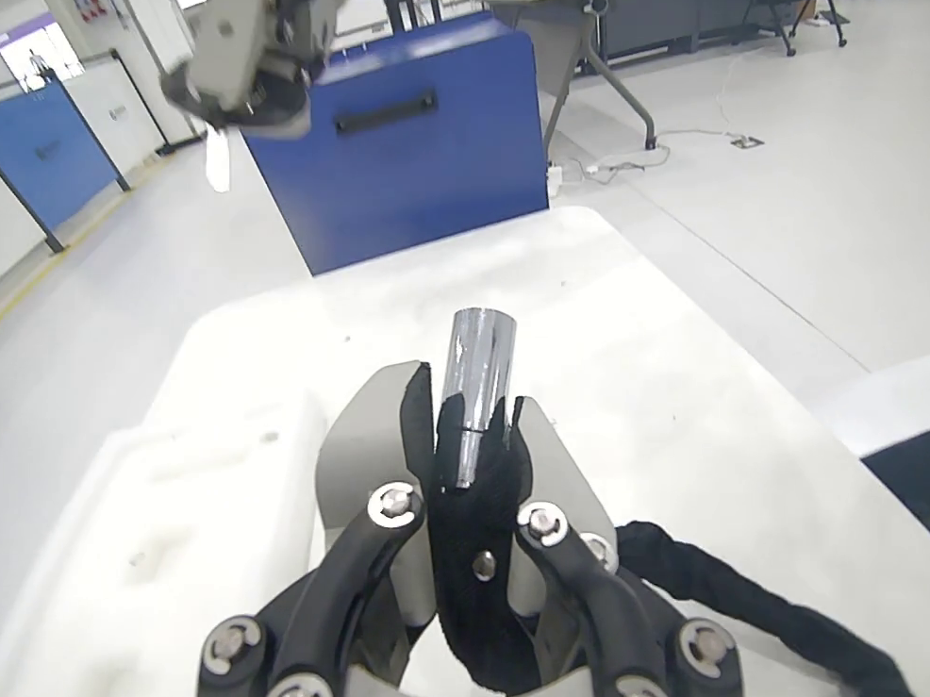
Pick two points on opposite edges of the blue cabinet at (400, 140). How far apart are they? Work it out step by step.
True size ~ 40.1 cm
Opposite edges: (264, 180), (538, 101)
Size in the image = sqrt((538 - 264)**2 + (180 - 101)**2) = 285 px
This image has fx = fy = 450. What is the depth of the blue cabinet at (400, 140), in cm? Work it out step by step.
Distance from the camera = focal length * true size / size in the image = 450 * 40.1 / 285 = 63.3 cm
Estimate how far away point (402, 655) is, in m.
0.09
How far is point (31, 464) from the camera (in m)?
1.52
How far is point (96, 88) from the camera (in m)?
4.03
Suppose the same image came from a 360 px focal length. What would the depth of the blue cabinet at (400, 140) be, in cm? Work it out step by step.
Distance from the camera = focal length * true size / size in the image = 360 * 40.1 / 285 = 50.7 cm
